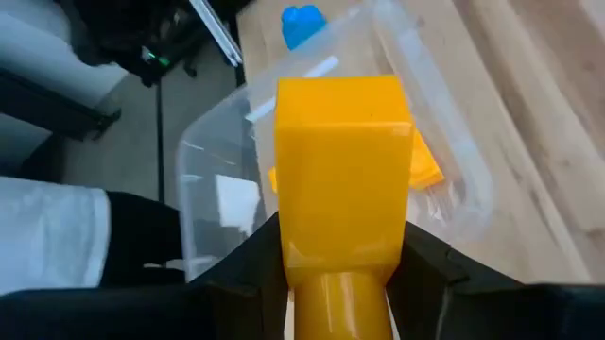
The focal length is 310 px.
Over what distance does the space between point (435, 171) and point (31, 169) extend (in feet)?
12.125

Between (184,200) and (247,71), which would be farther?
(247,71)

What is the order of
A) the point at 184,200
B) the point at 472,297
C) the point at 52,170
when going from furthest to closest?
the point at 52,170 > the point at 184,200 > the point at 472,297

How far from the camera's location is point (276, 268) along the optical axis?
0.073m

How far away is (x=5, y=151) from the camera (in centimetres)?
239.3

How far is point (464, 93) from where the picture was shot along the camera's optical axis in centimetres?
32.4

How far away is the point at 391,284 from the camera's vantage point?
87 mm

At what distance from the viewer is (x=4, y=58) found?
1794 mm

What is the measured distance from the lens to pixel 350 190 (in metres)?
0.071

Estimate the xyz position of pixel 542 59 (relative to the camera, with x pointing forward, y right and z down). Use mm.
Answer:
(291, 223, -106)

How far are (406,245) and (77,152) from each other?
2937mm

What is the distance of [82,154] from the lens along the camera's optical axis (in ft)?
7.578

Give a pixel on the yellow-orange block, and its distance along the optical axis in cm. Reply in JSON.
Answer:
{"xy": [345, 175], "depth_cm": 7.0}

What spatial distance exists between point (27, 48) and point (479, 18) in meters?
2.430

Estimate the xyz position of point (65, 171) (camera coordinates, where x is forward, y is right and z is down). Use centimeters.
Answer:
(241.2, -192.1, 1.0)

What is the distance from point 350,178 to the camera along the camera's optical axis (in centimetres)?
7.0

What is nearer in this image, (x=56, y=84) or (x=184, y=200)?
(x=184, y=200)

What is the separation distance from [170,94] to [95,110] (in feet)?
2.887
